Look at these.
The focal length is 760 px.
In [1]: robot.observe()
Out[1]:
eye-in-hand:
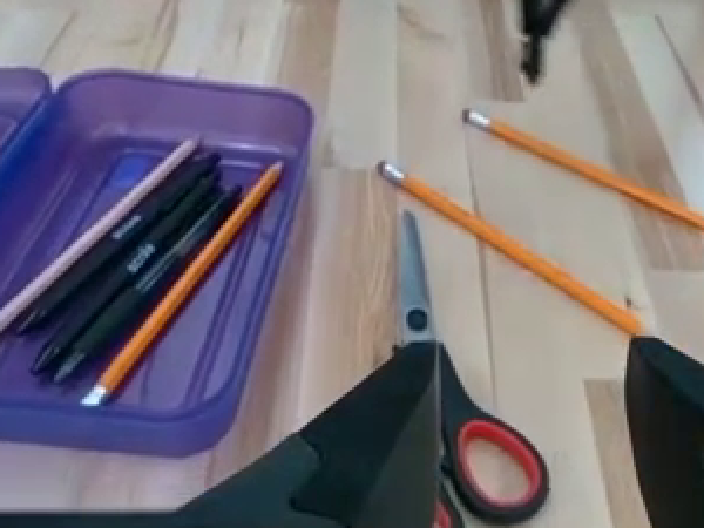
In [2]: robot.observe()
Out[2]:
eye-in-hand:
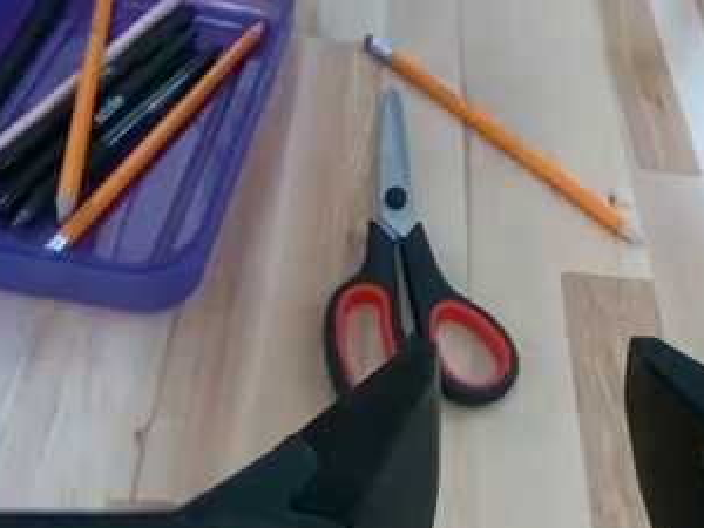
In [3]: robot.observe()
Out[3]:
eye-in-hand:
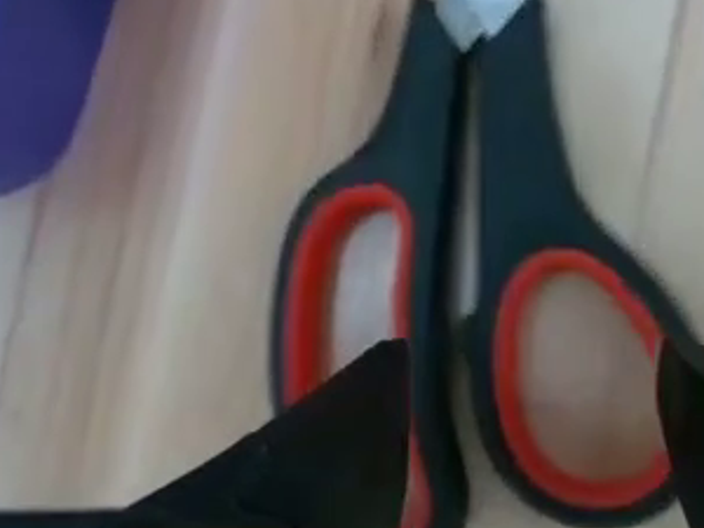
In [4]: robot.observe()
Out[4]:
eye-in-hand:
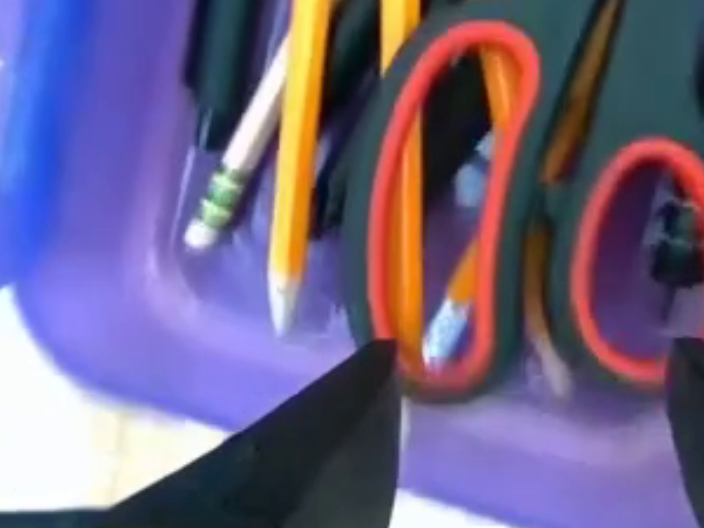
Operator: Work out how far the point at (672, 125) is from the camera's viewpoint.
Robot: 0.118m.
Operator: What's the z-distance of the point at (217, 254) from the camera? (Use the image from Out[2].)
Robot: 0.336m.
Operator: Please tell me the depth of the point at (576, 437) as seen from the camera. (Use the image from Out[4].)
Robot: 0.153m.
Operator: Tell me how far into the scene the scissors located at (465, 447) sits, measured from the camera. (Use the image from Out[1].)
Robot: 0.319m.
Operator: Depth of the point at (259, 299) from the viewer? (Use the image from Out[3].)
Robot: 0.150m.
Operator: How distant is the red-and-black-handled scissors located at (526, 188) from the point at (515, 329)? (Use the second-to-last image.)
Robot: 0.024m.
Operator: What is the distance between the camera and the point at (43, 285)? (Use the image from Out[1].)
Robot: 0.377m.
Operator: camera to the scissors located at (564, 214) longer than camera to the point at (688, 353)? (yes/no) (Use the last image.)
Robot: Yes.
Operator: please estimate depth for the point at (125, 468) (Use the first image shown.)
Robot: 0.321m.
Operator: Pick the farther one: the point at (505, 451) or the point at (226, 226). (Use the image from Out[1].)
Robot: The point at (226, 226).
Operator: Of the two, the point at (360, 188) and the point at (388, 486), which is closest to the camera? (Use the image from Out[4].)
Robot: The point at (388, 486).
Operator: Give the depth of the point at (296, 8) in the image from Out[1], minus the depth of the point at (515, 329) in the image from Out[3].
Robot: 0.457m.
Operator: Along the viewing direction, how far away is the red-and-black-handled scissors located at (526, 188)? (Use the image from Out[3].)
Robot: 0.125m.
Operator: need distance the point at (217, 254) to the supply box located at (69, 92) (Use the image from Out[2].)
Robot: 0.111m.
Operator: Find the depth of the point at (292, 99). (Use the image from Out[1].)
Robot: 0.430m.
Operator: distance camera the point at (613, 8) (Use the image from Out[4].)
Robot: 0.121m.
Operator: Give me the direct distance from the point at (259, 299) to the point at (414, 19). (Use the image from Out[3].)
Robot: 0.060m.
